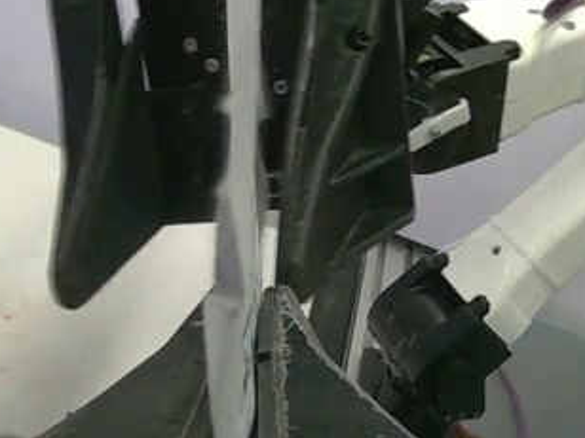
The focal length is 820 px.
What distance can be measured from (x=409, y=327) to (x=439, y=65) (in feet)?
0.708

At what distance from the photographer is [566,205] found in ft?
1.727

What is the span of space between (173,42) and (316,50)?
6.2 cm

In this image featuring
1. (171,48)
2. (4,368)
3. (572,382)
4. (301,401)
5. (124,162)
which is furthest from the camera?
(572,382)

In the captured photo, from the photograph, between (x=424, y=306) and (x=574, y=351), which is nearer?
(x=424, y=306)

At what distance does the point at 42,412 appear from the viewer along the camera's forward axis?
54.6 centimetres

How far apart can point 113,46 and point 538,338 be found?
66.3cm

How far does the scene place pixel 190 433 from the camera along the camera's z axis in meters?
0.082

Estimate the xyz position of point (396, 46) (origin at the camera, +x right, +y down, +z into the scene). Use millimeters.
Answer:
(33, -54, 258)

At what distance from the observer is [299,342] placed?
111mm

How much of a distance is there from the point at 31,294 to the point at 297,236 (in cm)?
47.4

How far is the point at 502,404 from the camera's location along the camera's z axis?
0.716 metres

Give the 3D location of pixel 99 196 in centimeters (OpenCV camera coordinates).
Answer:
(-5.7, -0.7, 24.4)

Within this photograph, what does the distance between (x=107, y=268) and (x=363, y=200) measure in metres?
0.084

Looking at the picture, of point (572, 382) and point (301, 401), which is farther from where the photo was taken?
point (572, 382)

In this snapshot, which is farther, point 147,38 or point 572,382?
point 572,382

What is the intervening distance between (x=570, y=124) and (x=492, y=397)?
276 mm

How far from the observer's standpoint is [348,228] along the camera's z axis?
25.4 centimetres

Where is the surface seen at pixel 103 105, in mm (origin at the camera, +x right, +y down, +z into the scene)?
(-59, -35, 254)

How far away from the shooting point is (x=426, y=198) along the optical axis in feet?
2.821

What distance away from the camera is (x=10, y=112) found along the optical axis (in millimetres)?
882

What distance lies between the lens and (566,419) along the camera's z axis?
0.726m

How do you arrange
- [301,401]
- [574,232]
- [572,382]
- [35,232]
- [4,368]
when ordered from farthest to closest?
1. [572,382]
2. [35,232]
3. [4,368]
4. [574,232]
5. [301,401]
